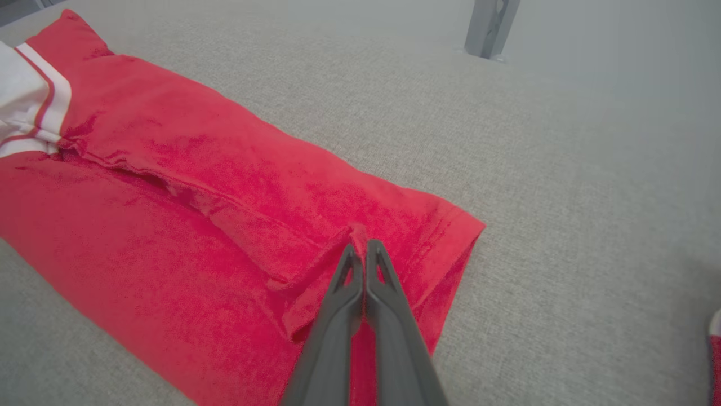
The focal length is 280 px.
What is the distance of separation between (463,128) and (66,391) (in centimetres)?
28.3

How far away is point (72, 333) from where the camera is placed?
141 mm

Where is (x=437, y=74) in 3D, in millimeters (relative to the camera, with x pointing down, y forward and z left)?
(-137, 255, -72)

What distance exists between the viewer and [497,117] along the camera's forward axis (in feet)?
0.717

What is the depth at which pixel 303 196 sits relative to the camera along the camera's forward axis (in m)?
0.155

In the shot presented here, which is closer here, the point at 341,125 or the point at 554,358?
the point at 554,358

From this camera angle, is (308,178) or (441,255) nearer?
(441,255)

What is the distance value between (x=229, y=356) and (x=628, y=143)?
296 millimetres

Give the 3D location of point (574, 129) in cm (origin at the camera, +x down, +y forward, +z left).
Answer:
(-7.1, 21.0, -16.6)

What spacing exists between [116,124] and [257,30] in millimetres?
215

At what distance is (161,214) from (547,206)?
23.0 centimetres

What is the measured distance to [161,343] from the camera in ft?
0.423

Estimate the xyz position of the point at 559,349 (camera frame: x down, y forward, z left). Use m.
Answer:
(0.059, 0.124, -0.091)

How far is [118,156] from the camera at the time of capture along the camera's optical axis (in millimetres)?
172

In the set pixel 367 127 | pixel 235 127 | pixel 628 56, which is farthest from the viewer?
pixel 628 56

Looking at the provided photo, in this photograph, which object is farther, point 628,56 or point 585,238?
point 628,56

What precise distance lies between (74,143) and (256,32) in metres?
0.228

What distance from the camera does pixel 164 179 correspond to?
0.170m

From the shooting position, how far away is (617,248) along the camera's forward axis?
0.495 ft

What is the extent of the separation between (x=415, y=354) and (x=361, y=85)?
9.26 inches

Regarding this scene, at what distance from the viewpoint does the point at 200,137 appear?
0.172 meters

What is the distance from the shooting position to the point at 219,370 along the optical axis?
122 mm

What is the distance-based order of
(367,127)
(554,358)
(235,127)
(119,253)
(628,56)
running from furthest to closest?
(628,56) > (367,127) > (235,127) > (119,253) > (554,358)
